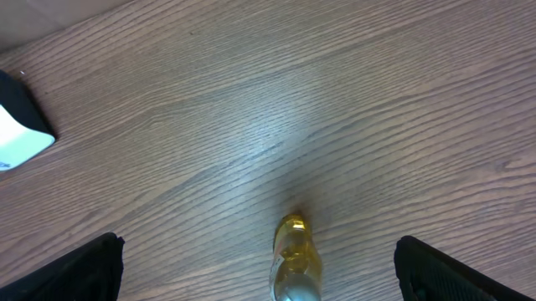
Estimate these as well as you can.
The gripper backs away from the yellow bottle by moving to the left.
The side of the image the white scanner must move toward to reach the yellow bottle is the right.
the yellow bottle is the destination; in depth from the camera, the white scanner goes closer
